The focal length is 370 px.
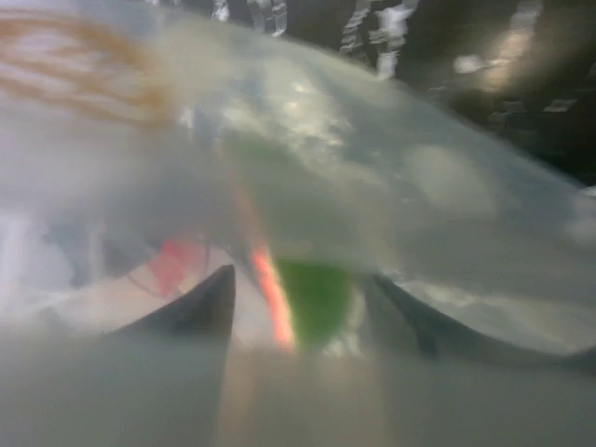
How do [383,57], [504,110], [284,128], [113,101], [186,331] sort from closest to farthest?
[186,331]
[504,110]
[383,57]
[284,128]
[113,101]

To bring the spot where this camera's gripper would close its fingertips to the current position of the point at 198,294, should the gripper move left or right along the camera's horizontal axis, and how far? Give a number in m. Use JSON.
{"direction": "left", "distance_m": 0.029}

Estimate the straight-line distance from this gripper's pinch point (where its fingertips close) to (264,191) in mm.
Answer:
39

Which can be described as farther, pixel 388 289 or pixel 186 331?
pixel 388 289

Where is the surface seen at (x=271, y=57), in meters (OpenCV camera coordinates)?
(-0.014, -0.080, 0.171)

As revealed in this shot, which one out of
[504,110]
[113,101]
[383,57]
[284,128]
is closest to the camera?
[504,110]

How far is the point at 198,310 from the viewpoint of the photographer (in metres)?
0.098

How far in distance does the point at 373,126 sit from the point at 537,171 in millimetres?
60

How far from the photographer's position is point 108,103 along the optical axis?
18.6 centimetres

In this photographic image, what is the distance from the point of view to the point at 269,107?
164 mm

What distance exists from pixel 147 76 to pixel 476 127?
0.159 m

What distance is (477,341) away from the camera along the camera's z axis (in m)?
0.074

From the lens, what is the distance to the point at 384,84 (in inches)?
5.51

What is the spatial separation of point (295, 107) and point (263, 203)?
0.146 feet

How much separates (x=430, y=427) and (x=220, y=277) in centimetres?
8.3

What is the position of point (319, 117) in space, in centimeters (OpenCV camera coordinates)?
(0.8, -4.6, 15.4)

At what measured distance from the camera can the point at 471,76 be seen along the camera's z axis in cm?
11.3

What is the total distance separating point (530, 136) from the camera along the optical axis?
108 millimetres

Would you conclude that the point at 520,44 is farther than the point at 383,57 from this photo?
No

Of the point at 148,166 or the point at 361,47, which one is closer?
the point at 361,47

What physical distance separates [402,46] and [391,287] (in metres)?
0.083

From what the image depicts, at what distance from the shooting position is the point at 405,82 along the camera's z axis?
13.3 centimetres

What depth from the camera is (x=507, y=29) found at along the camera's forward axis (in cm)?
9.8

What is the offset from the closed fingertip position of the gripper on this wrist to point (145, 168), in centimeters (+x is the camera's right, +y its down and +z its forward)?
(-7.3, -4.8, 2.5)

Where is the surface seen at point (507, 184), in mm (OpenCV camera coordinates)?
(70, -15, 123)

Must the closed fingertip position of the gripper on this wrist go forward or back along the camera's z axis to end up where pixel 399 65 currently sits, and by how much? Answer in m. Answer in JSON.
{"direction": "back", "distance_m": 0.018}

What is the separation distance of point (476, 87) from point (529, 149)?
2.5cm
